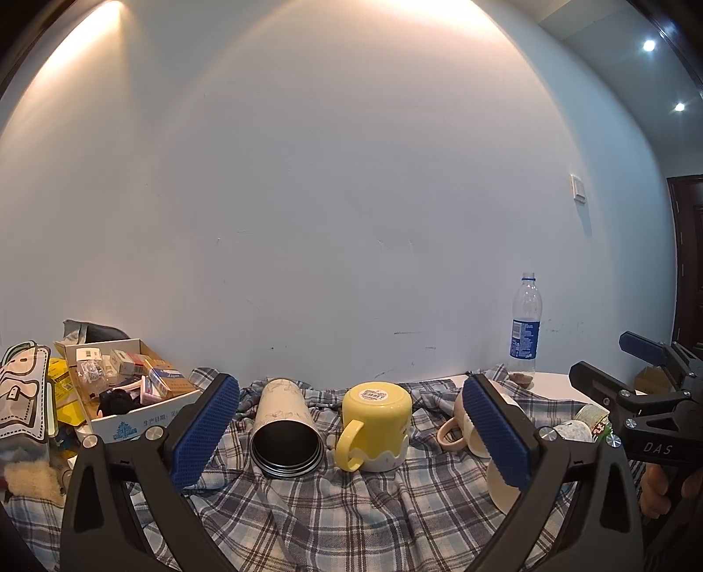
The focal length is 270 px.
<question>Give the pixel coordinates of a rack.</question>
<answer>No rack in view, so I can't say.</answer>
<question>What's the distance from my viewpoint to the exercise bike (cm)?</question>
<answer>The camera can't see the exercise bike from here.</answer>
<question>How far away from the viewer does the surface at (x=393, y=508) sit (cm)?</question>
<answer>20.1 cm.</answer>
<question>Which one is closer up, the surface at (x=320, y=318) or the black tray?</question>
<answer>This image doesn't seem to have a black tray in it.</answer>
